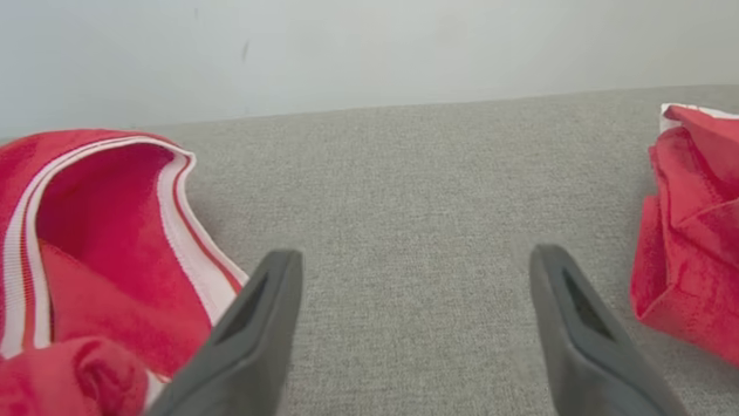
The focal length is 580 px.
The camera is separated from point x=440, y=270 by two hundred fifteen millimetres.
Point x=257, y=151 and point x=722, y=324 sit about two hundred thirty-one millimetres from each other.
The scene depth at point x=442, y=298 is two hundred four millimetres.
The depth gap between point x=722, y=389 and the farther point x=257, y=151 is one hundred forty-six millimetres.
From the lens, point x=344, y=329 is about one hundred ninety-six millimetres away.
In camera coordinates, point x=348, y=336 has a depth of one hundred ninety-three millimetres.
The scene depth at point x=722, y=324 is one hundred forty-nine millimetres.
